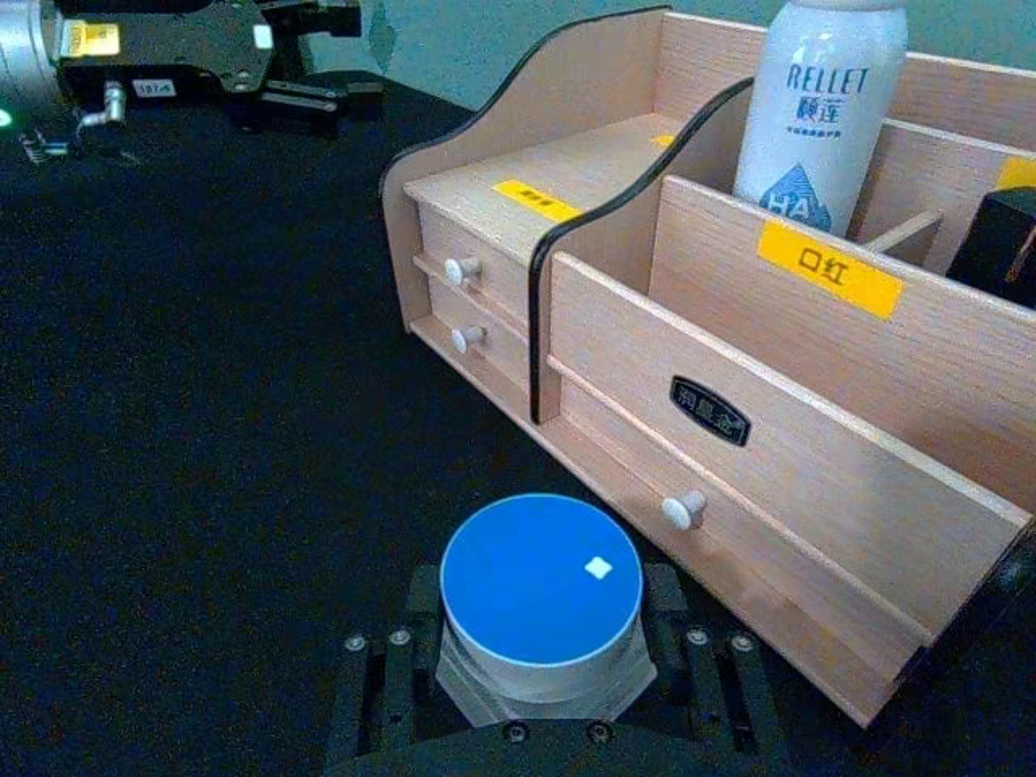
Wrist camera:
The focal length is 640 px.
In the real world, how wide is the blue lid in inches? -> 1.9 inches
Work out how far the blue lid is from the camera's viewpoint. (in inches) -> 5.8 inches
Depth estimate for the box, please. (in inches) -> 6.5 inches
